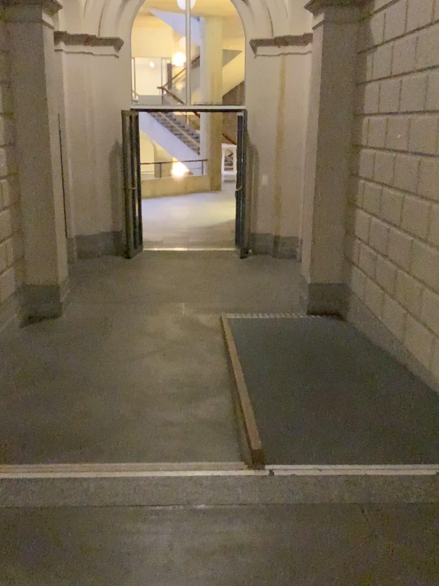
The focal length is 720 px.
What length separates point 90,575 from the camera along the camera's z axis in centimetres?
254

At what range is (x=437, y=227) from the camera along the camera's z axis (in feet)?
15.2

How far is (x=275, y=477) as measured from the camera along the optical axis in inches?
130

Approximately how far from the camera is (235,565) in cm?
261

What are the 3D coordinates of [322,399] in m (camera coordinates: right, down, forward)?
(0.65, 0.67, 4.48)

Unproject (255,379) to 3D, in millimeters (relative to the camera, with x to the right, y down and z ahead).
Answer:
(243, 587, 4859)

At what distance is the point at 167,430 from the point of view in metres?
4.68

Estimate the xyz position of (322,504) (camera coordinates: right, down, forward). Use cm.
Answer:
(45, 91, 306)

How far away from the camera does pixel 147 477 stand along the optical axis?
3254mm

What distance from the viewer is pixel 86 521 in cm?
289

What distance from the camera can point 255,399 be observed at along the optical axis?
4393mm

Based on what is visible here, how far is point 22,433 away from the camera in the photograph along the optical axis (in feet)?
15.0
